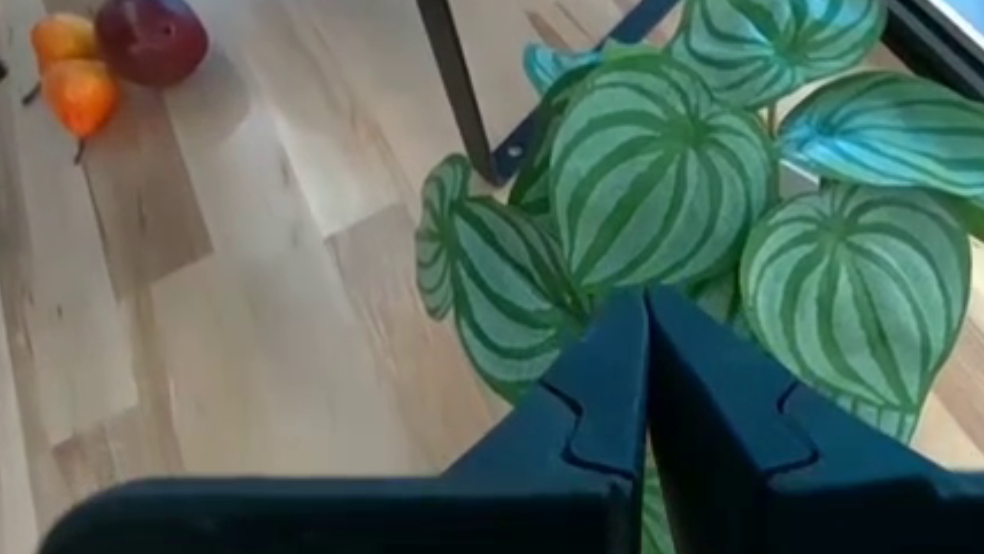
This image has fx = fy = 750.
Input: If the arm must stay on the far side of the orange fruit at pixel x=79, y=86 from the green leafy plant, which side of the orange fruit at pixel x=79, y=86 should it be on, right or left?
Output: left
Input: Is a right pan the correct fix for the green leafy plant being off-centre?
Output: yes
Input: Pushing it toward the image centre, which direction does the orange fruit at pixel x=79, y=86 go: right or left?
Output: right
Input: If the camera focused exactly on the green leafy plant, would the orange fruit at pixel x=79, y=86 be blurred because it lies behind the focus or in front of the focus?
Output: behind the focus
